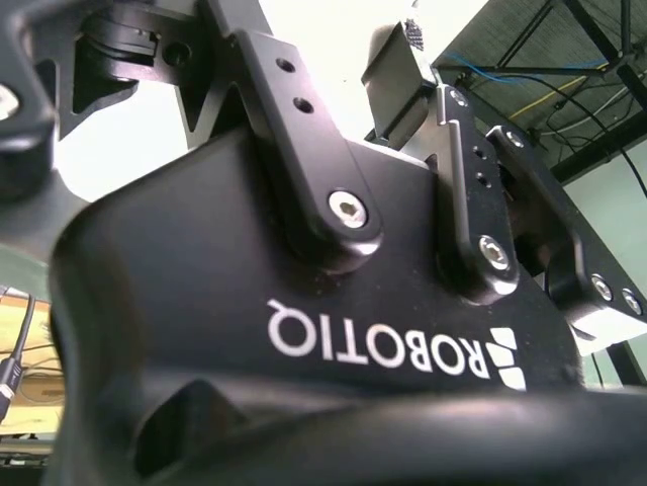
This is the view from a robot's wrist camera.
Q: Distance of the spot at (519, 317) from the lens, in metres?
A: 0.094 m from the camera.
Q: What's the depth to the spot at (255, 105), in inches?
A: Its depth is about 3.4 in.
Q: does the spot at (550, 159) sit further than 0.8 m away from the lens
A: Yes
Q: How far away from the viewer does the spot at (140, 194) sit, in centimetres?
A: Roughly 6.7 cm.
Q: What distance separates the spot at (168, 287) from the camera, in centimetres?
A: I'd estimate 6.0 cm.
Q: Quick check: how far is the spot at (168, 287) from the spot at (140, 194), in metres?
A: It's about 0.018 m.
